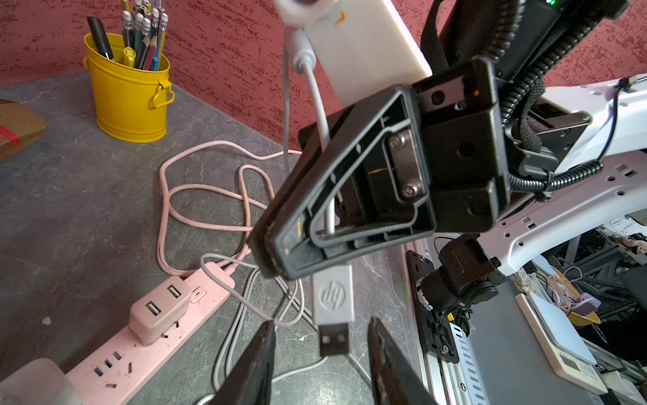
A rangefinder aimed at the grey USB plug accidentally measured the USB adapter instead. Is the resulting reading for the grey USB plug too high or too low? Answer: Too high.
Sideways bump of the USB adapter with the gripper: trailing edge is left or right, camera view? Answer: Right.
Approaching the grey USB plug to sweep it apart from the pink power strip: come at it from the right or left, in camera terms? Answer: Left.
Is the sign of range_to(the grey USB plug) minus range_to(the USB adapter) positive or negative? Answer: Negative.
Trimming one side off the image so that the USB adapter is cut out, which side goes, the right or left? Answer: Left.
If a wipe transition reveals the image starting from the right edge, is the gripper revealed before or after the pink power strip? Answer: Before.
